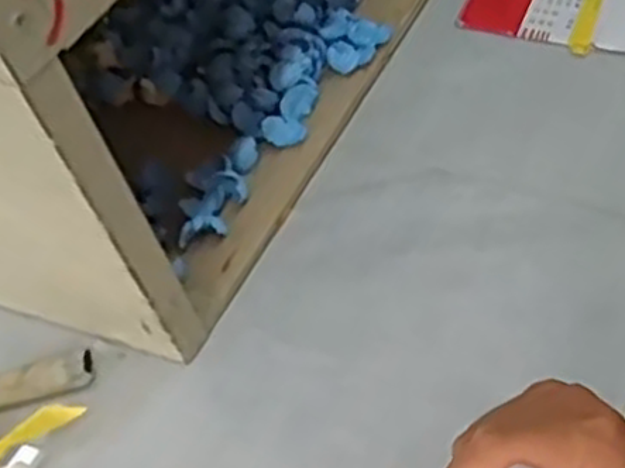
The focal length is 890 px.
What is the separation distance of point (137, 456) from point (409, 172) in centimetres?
22.7

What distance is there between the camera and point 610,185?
1.808ft

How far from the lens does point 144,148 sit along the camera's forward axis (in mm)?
623

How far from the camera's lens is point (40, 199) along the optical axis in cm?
45.2

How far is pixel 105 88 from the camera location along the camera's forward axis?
2.157 feet

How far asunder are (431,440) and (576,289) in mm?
121

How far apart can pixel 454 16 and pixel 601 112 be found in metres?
0.146

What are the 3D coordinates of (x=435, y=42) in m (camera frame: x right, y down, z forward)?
(0.089, -0.141, 0.652)

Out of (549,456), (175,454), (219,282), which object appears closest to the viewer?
(549,456)

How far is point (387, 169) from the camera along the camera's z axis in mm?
601

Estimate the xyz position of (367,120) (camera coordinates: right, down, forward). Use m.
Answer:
(0.039, -0.079, 0.629)

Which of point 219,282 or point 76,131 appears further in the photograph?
point 219,282

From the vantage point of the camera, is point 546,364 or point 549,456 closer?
point 549,456

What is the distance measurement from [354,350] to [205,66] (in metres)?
0.241

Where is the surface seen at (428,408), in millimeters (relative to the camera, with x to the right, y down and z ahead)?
(63, 92, 487)

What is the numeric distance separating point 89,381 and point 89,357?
0.55 inches

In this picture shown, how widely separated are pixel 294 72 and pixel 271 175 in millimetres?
75

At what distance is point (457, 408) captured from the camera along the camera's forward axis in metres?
0.481

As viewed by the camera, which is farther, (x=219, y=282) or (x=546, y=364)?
(x=219, y=282)

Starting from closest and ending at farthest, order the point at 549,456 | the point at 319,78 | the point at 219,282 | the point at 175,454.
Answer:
1. the point at 549,456
2. the point at 175,454
3. the point at 219,282
4. the point at 319,78

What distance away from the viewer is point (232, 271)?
55.9 cm

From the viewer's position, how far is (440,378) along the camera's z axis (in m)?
0.497

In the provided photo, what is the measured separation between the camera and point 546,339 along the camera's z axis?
49.4 centimetres
